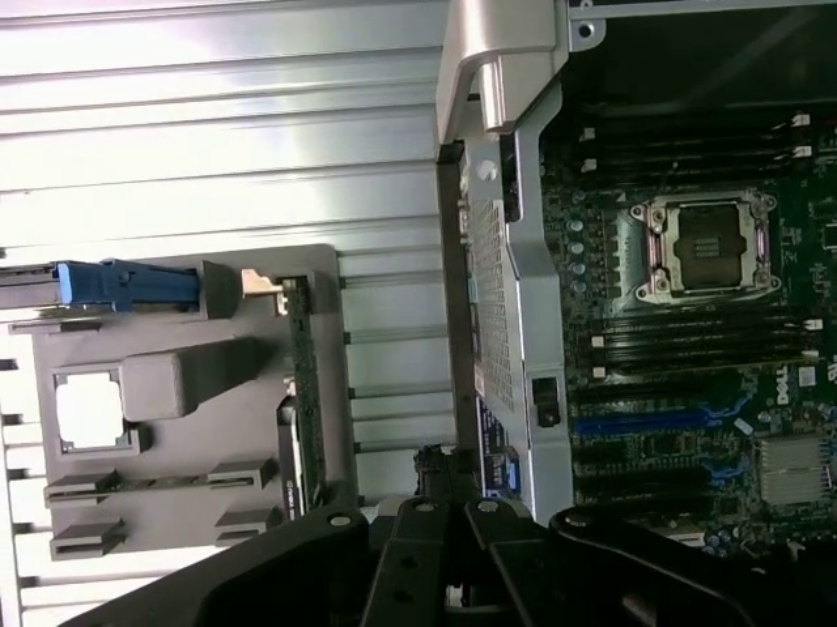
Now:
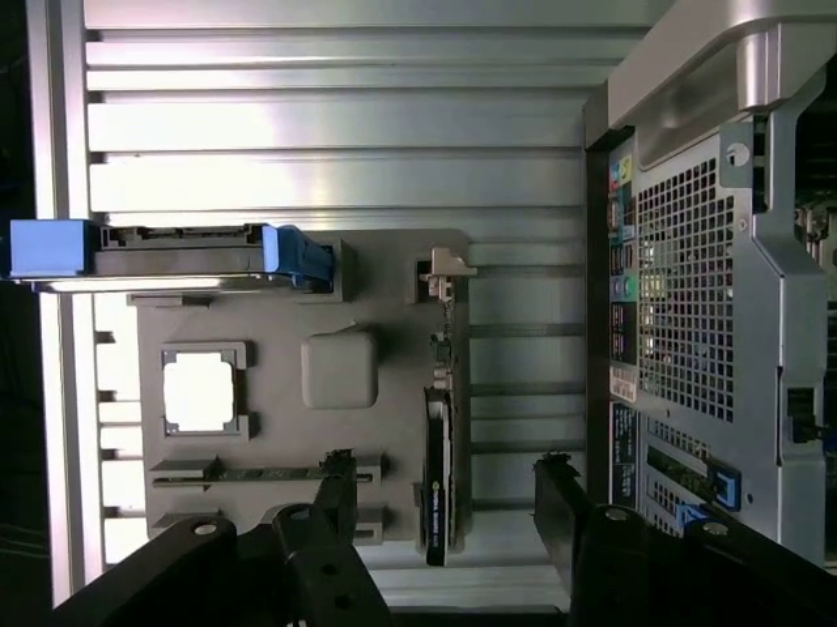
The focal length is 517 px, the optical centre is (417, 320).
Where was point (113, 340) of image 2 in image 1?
[16, 367]
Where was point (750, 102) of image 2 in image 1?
[489, 124]
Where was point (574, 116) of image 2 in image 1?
[428, 131]
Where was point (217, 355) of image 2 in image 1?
[106, 375]
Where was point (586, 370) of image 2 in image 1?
[451, 368]
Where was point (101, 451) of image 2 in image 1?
[8, 471]
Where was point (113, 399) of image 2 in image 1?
[19, 421]
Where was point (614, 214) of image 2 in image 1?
[461, 222]
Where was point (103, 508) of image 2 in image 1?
[14, 525]
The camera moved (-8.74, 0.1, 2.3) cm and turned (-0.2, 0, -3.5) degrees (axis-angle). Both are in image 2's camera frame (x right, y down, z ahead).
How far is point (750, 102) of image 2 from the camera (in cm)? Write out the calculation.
Same point in image 1: (489, 124)
Lens distortion: small
With the camera's turn undone = (489, 124) rotated by (0.2, 0, 3.5) degrees = (501, 127)
Shift in x = 501 - 750 = -249 px
Pixels from centre = 501 - 417 = 84 px
Depth = (focal length × move right - pixels from centre × move ahead) / shift = (517 × (-8.74) - 84 × 2.3) / (-249) = (-4518.58 - 193.2) / (-249) = -4711.78 / (-249) = 18.9 cm
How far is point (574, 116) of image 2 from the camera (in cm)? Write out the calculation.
Same point in image 1: (428, 131)
Lens distortion: small
With the camera's turn undone = (428, 131) rotated by (0.2, 0, 3.5) degrees = (440, 130)
Shift in x = 440 - 574 = -134 px
Pixels from centre = 440 - 417 = 23 px
Depth = (focal length × move right - pixels from centre × move ahead) / shift = (517 × (-8.74) - 23 × 2.3) / (-134) = (-4518.58 - 52.9) / (-134) = -4571.48 / (-134) = 34.1 cm
